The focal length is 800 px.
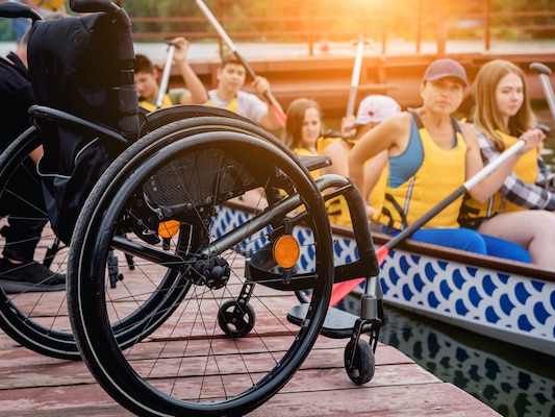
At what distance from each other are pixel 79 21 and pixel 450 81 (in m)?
2.51

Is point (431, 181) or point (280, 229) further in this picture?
point (431, 181)

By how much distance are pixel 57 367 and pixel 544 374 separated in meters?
2.55

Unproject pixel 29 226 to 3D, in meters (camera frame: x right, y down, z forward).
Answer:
(-0.90, 0.07, 2.92)

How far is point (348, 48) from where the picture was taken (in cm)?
1882

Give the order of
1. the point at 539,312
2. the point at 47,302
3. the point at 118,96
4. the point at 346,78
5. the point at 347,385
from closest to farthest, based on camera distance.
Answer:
the point at 118,96, the point at 347,385, the point at 47,302, the point at 539,312, the point at 346,78

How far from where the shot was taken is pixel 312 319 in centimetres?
179

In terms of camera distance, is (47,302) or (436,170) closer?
(47,302)

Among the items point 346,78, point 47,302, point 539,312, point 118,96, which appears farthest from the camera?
point 346,78

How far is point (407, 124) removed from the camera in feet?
12.7

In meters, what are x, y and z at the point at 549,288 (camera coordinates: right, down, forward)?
(1.23, 0.36, 3.62)

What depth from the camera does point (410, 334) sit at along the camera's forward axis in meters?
4.33

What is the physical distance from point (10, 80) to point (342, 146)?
229cm

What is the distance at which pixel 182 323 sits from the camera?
8.34 ft

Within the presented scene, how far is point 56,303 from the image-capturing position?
9.16 feet

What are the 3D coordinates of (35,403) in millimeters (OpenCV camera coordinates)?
(-553, 447, 1833)

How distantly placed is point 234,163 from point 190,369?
61 centimetres

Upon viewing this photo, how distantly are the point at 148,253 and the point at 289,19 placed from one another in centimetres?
1222

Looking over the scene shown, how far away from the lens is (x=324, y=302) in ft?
5.87

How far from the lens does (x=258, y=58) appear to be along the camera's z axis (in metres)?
13.2

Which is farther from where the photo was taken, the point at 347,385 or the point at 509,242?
the point at 509,242

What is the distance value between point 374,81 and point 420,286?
10.0 metres

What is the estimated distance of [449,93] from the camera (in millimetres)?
3841
